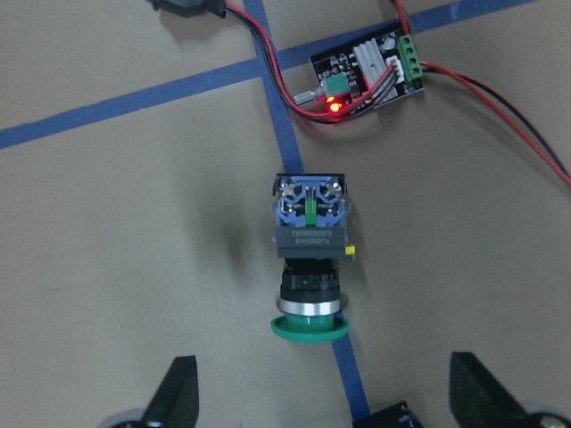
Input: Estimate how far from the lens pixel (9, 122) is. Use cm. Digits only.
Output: 22.1
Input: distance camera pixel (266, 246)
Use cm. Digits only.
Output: 22.3
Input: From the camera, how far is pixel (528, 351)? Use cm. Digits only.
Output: 22.2
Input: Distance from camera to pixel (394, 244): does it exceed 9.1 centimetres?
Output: Yep.
